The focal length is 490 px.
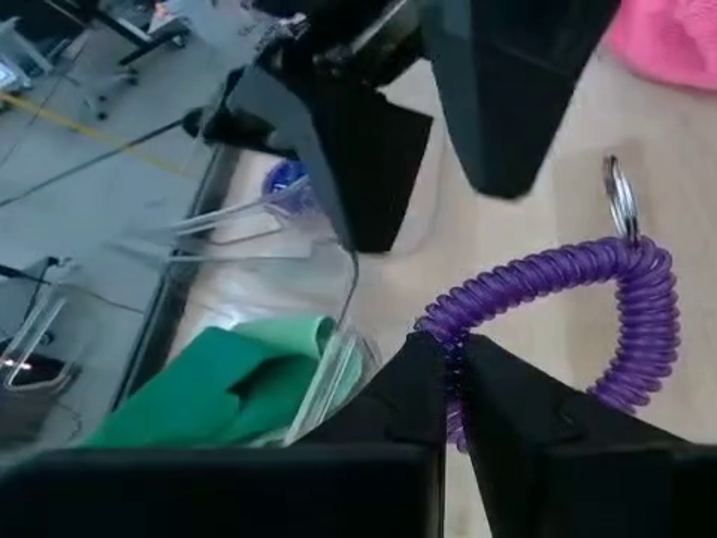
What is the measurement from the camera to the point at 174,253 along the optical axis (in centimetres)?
49.5

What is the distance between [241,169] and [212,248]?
0.090 m

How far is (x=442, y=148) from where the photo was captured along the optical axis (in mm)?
337

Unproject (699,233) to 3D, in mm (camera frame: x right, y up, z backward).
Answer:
(154, 16, -208)

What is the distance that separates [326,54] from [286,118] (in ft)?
0.083

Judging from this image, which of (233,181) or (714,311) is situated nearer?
(714,311)

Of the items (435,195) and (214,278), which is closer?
(435,195)

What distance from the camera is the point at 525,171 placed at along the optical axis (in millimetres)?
100

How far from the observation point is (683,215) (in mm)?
215

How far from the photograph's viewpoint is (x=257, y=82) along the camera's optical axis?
0.476 feet

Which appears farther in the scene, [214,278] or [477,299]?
[214,278]

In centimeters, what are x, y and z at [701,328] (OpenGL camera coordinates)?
(14.3, -2.5, -19.3)

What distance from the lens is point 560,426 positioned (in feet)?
0.197

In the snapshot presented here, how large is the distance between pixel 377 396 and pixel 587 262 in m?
0.062

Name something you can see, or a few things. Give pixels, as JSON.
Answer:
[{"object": "purple coil ring", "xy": [584, 307]}]

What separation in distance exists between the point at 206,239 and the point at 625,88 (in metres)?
0.368

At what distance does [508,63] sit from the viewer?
0.293 feet

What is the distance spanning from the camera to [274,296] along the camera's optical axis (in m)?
0.375
